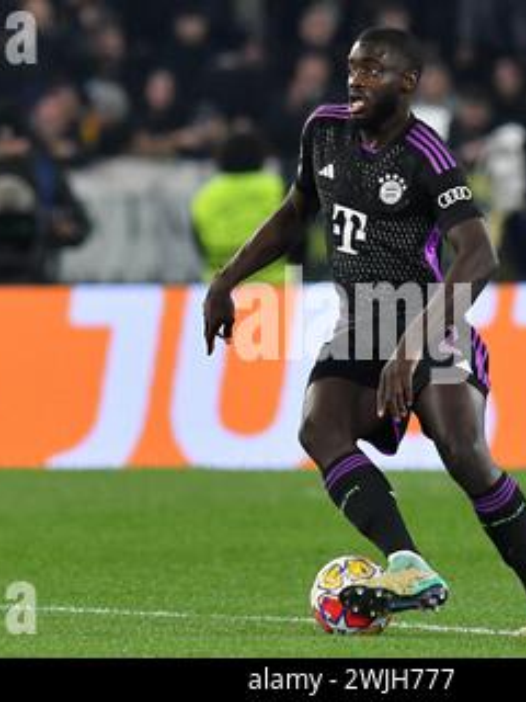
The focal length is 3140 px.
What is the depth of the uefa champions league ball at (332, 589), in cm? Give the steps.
Edge pixels: (348, 555), (348, 634)
Physical size ≈ 25.7 cm
Apparent size = 634 - 555 = 79 px
Depth = focal length · physical size / apparent size = 3140 · 25.7 / 79 = 1021.5 cm
